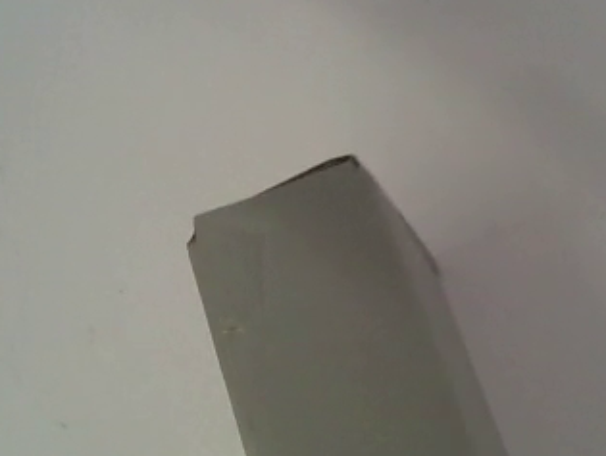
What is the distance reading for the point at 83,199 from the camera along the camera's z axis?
0.317 m

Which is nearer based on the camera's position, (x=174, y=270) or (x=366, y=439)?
(x=366, y=439)

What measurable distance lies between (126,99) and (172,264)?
0.078 metres

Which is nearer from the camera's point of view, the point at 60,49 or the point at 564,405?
the point at 564,405

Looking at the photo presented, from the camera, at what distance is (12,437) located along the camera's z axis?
291 mm

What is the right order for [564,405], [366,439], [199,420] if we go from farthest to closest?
[199,420], [564,405], [366,439]

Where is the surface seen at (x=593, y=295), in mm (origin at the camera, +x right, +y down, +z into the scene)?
(94, 22, 234)

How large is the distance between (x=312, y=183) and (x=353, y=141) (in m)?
0.121

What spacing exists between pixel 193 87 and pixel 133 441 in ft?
0.458

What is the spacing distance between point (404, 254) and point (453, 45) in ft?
0.479

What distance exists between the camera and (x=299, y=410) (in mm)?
152

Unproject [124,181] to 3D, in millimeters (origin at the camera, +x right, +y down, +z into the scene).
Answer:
(-70, -18, 313)

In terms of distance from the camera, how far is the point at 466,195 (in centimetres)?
26.0

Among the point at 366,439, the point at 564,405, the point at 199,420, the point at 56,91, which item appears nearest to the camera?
the point at 366,439

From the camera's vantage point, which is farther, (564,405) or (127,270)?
(127,270)

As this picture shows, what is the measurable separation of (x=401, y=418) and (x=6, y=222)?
230 millimetres

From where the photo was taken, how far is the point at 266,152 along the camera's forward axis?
0.964ft

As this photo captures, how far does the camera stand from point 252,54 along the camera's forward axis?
30.9cm

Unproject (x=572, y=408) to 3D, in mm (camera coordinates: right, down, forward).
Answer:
(85, 57, 227)

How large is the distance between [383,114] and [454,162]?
0.034 m

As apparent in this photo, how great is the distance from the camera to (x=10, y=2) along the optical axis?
0.365 meters

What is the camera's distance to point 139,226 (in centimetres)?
30.4

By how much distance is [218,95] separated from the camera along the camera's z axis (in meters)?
0.309
